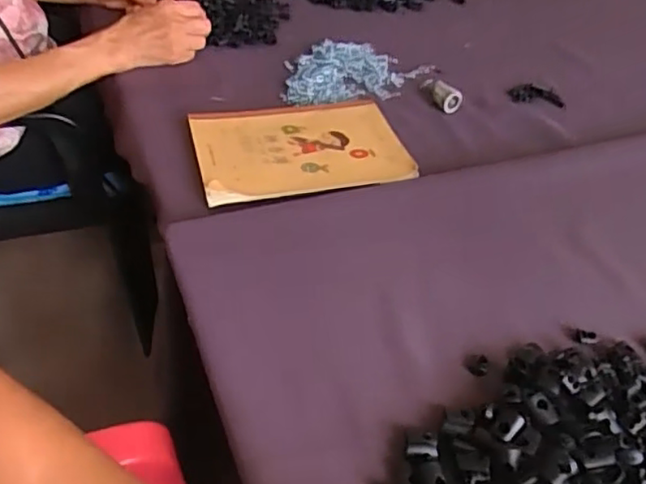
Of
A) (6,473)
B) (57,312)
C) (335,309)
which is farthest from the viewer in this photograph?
(57,312)

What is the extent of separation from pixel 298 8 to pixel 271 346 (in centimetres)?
65.4

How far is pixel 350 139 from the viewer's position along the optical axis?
2.186 ft

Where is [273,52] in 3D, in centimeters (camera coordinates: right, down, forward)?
(-6.8, -24.8, 83.6)

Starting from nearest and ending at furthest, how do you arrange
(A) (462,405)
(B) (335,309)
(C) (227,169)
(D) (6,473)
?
(D) (6,473) < (A) (462,405) < (B) (335,309) < (C) (227,169)

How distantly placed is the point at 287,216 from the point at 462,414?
0.769 ft

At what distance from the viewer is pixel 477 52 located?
36.43 inches

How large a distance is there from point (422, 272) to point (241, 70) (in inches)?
16.15

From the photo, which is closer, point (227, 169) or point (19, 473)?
point (19, 473)

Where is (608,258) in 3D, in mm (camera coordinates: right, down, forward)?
(248, 16, 566)

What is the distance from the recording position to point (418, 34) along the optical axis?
36.24 inches

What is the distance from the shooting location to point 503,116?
30.29 inches

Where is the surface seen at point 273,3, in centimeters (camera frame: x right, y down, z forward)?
(-7.8, -35.2, 95.0)

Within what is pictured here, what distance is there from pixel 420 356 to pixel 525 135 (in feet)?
1.276

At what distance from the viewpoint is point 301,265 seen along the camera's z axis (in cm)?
49.8

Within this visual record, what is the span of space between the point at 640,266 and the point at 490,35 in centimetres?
51.1

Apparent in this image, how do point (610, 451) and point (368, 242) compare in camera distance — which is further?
point (368, 242)

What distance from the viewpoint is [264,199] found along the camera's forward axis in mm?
582

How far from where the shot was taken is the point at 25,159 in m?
0.849

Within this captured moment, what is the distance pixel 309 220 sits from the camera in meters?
0.546

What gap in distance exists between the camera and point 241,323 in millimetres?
452

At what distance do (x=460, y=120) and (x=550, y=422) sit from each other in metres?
0.448
